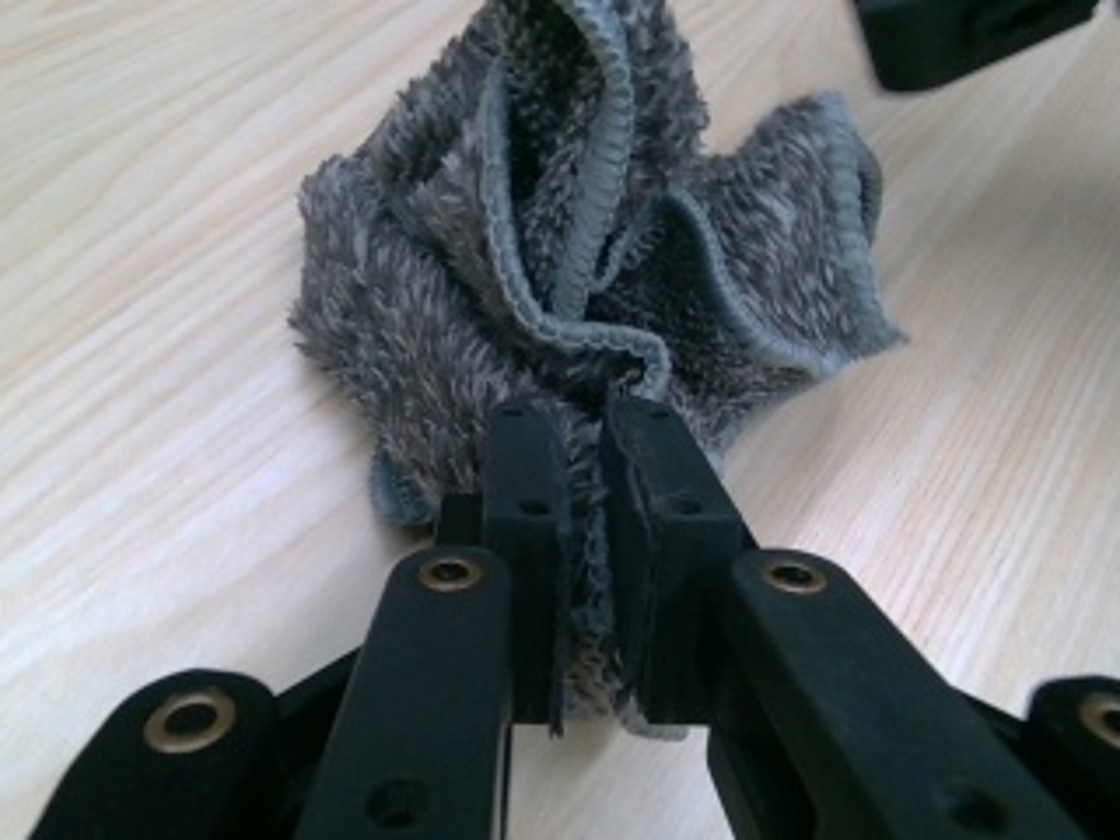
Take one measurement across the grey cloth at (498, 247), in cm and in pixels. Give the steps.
Real size ≈ 9.6 cm
Endpoints: (364, 144), (736, 429)
Size in the image = sqrt((736 - 364)^2 + (429 - 144)^2) = 469 px
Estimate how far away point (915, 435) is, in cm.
17.8
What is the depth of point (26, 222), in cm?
18.2
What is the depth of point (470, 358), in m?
0.122
